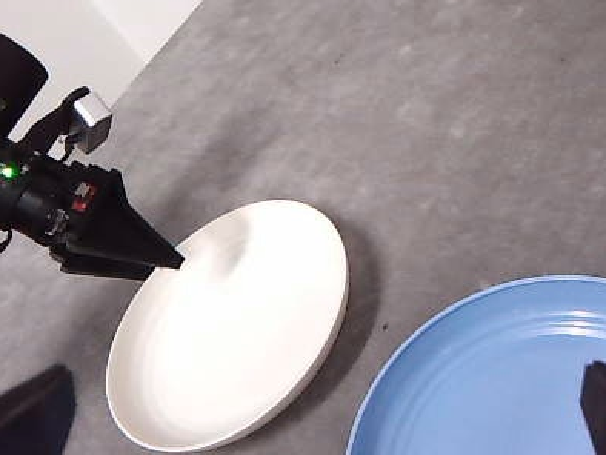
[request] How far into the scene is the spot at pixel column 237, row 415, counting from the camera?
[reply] 43.9 cm.
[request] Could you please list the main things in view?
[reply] Two plates, a robot gripper and a grey surface.
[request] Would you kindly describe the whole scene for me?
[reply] A white plate and a blue plate are on a mottled grey surface, with the blue one partly cut off at the lower right. A black robot gripper reaches in from the left, with its fingers at the rim of the white plate. Dark gripper parts also show at the lower left and right edges of the photo.
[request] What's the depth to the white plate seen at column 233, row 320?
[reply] 50.4 cm.
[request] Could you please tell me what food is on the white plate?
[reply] There is no food; the white plate is empty.
